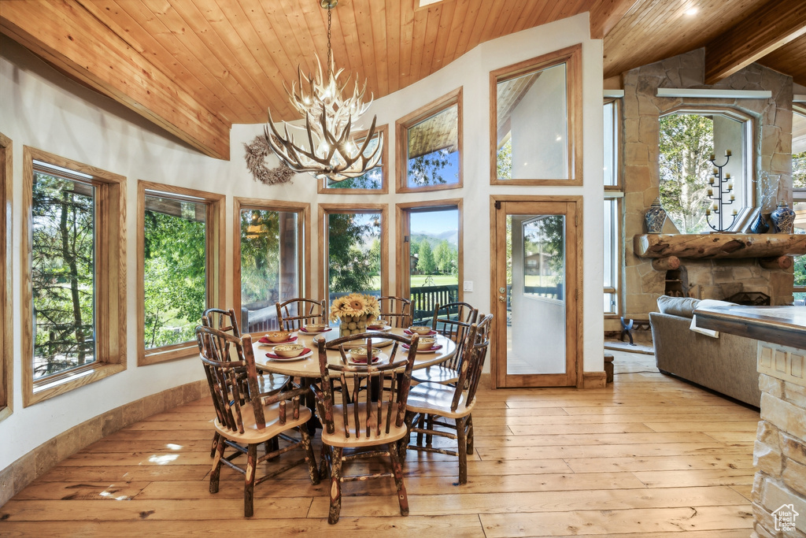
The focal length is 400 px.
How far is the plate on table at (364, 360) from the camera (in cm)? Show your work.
Endpoints: (347, 361), (380, 360)
True span: about 18.0 cm
Span in pixels = sqrt((380 - 347)^2 + (361 - 360)^2) = 33 px
Distance = focal length * true span / span in pixels = 400 * 18.0 / 33 = 218.2 cm
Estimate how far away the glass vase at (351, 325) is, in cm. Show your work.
Endpoints: (339, 325), (366, 325)
True span: about 17.5 cm
Span in pixels = 366 - 339 = 27 px
Distance = focal length * true span / span in pixels = 400 * 17.5 / 27 = 259.3 cm
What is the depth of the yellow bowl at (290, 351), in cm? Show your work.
Endpoints: (273, 349), (303, 348)
True span: about 18.0 cm
Span in pixels = sqrt((303 - 273)^2 + (349 - 348)^2) = 30 px
Distance = focal length * true span / span in pixels = 400 * 18.0 / 30 = 240.0 cm
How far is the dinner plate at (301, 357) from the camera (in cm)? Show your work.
Endpoints: (265, 356), (312, 352)
True span: about 27.7 cm
Span in pixels = sqrt((312 - 265)^2 + (356 - 352)^2) = 47 px
Distance = focal length * true span / span in pixels = 400 * 27.7 / 47 = 235.7 cm
